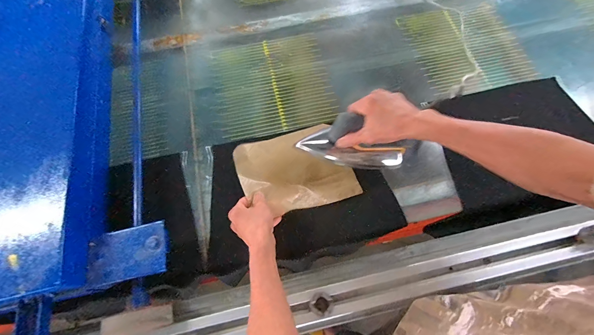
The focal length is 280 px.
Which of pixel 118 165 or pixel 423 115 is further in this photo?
pixel 118 165

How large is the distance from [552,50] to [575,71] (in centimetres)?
7.4

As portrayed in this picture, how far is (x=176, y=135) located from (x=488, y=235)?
69.2cm

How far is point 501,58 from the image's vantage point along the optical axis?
2.301 ft

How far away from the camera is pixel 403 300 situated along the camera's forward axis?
0.491 meters

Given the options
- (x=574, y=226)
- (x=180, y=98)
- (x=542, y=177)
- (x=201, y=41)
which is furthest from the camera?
(x=201, y=41)

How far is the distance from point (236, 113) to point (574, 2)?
1.022 m

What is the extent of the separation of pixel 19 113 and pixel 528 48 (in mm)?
1229

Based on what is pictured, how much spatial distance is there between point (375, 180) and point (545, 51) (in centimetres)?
59.2

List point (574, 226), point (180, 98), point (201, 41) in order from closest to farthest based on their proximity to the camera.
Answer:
point (574, 226) → point (180, 98) → point (201, 41)

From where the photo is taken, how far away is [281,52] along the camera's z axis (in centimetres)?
72.5

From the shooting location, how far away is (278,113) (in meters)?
0.647

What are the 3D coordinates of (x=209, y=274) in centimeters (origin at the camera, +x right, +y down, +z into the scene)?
(-16.9, 20.7, 53.3)

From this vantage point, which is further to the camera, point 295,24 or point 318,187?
point 295,24

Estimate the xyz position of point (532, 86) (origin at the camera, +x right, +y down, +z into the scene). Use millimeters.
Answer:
(579, -199, 677)

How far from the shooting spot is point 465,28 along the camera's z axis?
73.3cm

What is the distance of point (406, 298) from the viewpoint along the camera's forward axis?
1.584 feet

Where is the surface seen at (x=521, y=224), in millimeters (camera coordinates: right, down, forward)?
(443, 113, 543)

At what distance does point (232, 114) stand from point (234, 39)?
0.240 m

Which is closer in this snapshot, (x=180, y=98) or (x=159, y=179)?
(x=159, y=179)

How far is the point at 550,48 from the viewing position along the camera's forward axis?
71.1 centimetres

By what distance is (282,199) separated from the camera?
544 millimetres

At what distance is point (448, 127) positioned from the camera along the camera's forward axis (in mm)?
383
